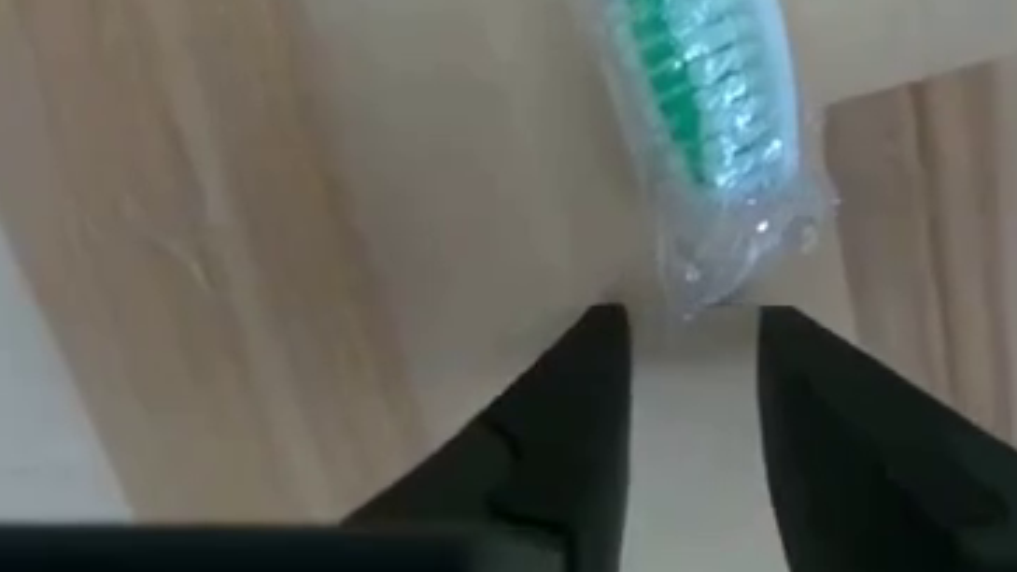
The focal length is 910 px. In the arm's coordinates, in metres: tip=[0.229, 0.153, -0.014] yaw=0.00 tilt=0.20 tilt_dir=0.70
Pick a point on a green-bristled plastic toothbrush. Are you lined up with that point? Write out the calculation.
Green-bristled plastic toothbrush: pixel (676, 15)
Spot straight below the gripper: (694, 341)
Offset right in the picture ≈ -0.005 m
Offset up in the picture ≈ 0.038 m
Picture right, in the arm's axes = (cos(yaw), sin(yaw)) = (cos(0.00), sin(0.00)) = (1.000, 0.000)
Picture up, in the arm's axes = (-sin(yaw), cos(yaw)) = (0.000, 1.000)
Move = offset right × picture right + offset up × picture up = -0.005 × (1.000, 0.000) + 0.038 × (0.000, 1.000) = (-0.005, 0.038) m
New position = tip + move = (0.229, 0.153) + (-0.005, 0.038) = (0.224, 0.191) m
Distance to move = √((-0.005)² + 0.038²) = 0.038 m
Lined up (within 0.02 m)? 0.038 ≥ 0.02, so no
